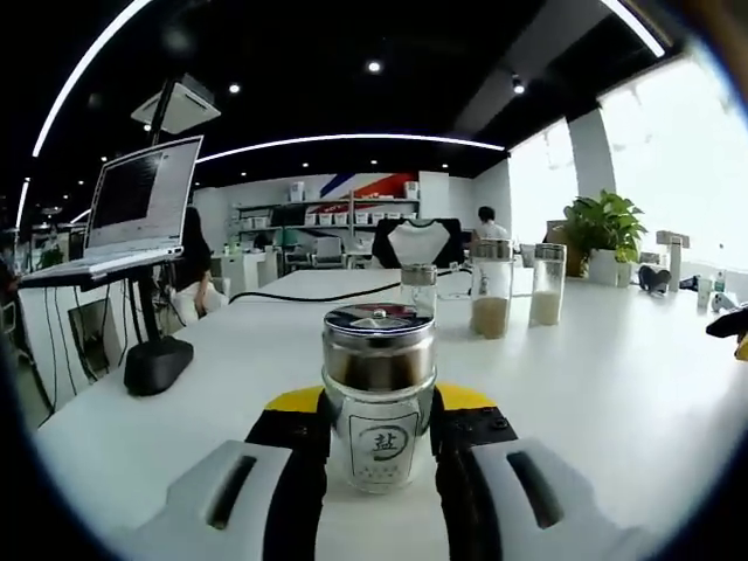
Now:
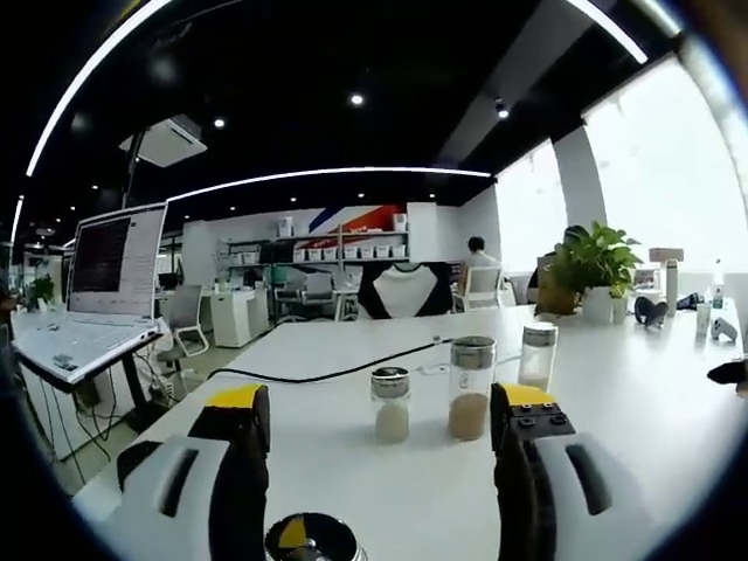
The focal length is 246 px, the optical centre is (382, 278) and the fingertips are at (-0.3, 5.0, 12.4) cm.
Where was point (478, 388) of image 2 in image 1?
[497, 292]
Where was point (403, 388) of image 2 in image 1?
[431, 279]
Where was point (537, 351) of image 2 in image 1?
[549, 262]
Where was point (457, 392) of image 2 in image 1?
[477, 296]
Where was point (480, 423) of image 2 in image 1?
[501, 326]
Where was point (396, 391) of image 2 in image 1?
[425, 279]
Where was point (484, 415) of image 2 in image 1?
[504, 320]
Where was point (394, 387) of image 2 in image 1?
[422, 274]
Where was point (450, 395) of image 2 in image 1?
[471, 299]
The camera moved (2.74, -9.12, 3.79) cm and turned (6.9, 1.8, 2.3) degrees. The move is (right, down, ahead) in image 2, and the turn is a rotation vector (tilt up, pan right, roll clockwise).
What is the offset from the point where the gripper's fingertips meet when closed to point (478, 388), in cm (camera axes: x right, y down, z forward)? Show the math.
Match in image 1: (497, 292)
Lens distortion: too large to triangulate
Estimated depth ≈ 23.8 cm
Right of the camera ≈ 10.6 cm
Down from the camera ≈ 12.1 cm
From the fingertips = (right, down, depth) − fingertips = (10.6, 12.1, 23.8) − (-0.3, 5.0, 12.4) = (10.9, 7.1, 11.4) cm
Is that point where the fingertips would close? no
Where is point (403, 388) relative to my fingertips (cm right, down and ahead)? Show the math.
Match in image 1: (431, 279)
Lens distortion: too large to triangulate
Estimated depth ≈ 25.0 cm
Right of the camera ≈ 2.3 cm
Down from the camera ≈ 12.0 cm
From the fingertips = (right, down, depth) − fingertips = (2.3, 12.0, 25.0) − (-0.3, 5.0, 12.4) = (2.6, 7.0, 12.6) cm
Is that point where the fingertips would close? no
